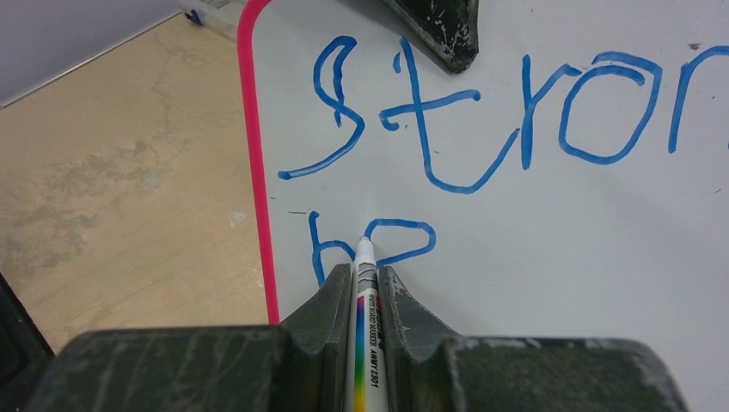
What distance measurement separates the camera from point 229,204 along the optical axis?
1.211 feet

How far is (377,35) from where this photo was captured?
0.15m

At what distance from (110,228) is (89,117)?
6.63 inches

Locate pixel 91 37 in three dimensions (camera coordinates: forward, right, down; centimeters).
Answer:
(51.1, -38.8, -24.2)

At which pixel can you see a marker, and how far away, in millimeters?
(370, 342), 97 millimeters

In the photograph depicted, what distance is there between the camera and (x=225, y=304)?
31.9 centimetres

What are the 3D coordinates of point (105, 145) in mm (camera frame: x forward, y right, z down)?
(409, -295, -73)

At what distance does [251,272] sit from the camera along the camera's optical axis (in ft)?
1.09

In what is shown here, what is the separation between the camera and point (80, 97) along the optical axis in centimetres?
44.9

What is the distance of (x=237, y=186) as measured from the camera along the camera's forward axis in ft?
1.25

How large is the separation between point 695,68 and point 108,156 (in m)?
0.49

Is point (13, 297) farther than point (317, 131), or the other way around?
point (13, 297)

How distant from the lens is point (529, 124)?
0.527 feet

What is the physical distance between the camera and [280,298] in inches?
7.70

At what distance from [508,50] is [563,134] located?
1.74 inches

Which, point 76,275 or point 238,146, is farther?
point 238,146

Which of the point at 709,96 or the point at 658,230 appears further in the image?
the point at 658,230

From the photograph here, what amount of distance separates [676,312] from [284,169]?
0.697 ft
